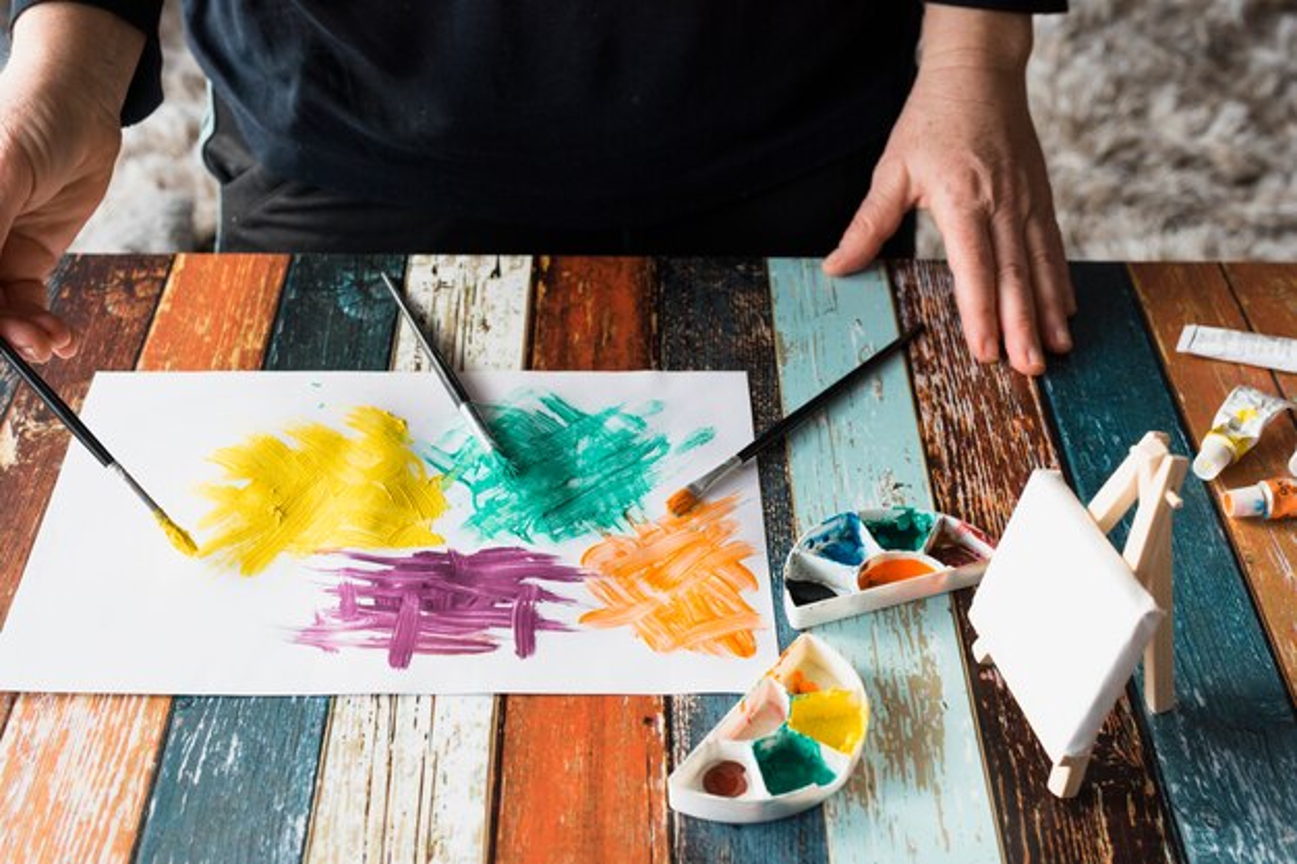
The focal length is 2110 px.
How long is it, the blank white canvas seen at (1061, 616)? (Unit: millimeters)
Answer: It's 113 mm long.
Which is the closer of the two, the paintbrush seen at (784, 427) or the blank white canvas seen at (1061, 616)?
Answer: It's the blank white canvas.
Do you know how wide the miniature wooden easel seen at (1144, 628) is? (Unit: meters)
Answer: My estimate is 0.08 m.
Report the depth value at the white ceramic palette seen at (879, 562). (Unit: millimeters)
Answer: Roughly 928 mm.
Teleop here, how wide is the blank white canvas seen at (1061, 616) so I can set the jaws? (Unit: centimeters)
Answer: Probably around 7 cm.
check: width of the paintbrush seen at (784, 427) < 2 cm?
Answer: yes
